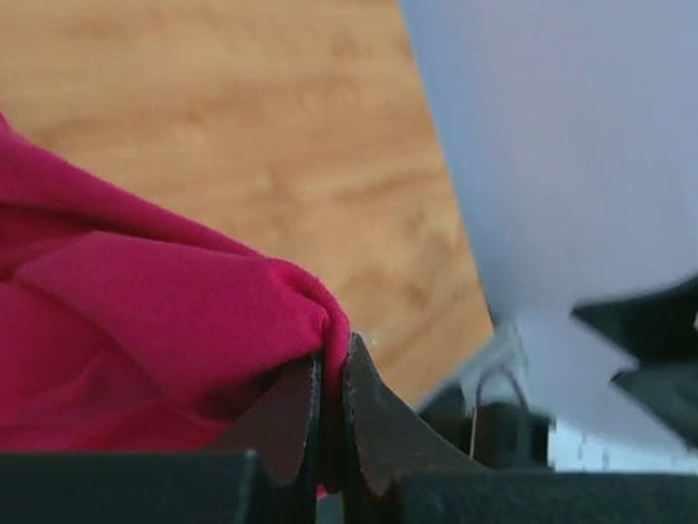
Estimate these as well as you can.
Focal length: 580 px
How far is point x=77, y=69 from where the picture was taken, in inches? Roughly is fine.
around 17 in

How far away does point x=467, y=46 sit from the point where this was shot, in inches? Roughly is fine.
around 33 in

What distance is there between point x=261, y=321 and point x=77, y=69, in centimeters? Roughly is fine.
around 40 cm

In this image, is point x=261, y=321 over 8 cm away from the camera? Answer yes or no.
yes

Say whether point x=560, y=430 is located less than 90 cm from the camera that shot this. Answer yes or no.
yes

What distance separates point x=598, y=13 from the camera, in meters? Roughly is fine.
around 0.73 m

